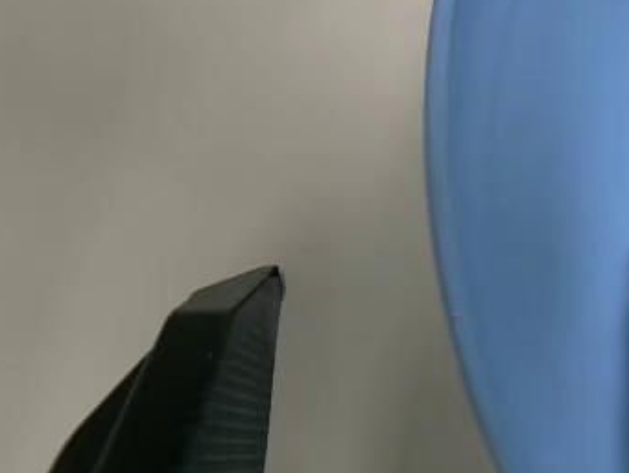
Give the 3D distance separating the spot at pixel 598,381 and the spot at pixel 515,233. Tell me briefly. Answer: About 2.4 centimetres.
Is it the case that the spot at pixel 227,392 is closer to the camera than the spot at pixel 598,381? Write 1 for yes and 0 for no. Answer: 1
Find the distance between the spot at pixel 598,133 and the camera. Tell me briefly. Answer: Maybe 10.4 centimetres.
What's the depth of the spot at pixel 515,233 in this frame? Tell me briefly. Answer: Its depth is about 9.6 centimetres.
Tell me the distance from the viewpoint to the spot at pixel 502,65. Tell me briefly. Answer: Depth: 9.9 centimetres.
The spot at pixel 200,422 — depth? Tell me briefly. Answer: Depth: 6.8 centimetres.
